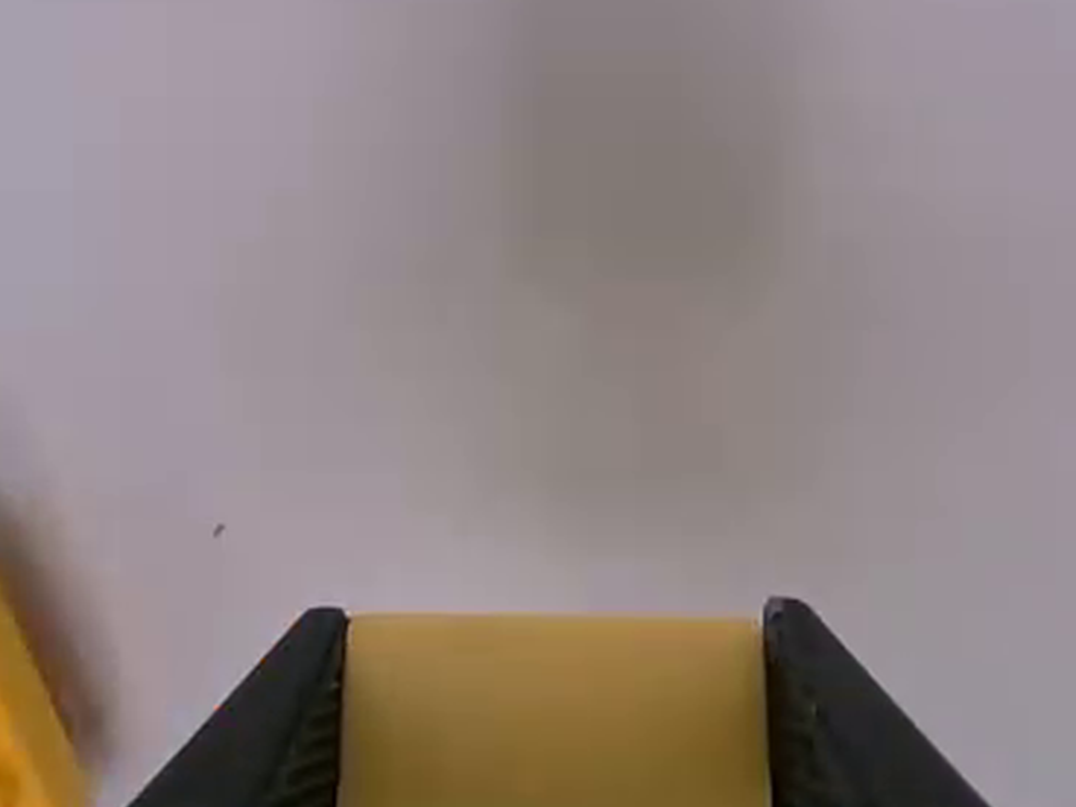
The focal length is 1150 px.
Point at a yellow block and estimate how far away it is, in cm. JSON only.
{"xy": [551, 776], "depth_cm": 8.4}
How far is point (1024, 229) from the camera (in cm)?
14.4
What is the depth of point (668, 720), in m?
0.09
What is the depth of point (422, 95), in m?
0.14
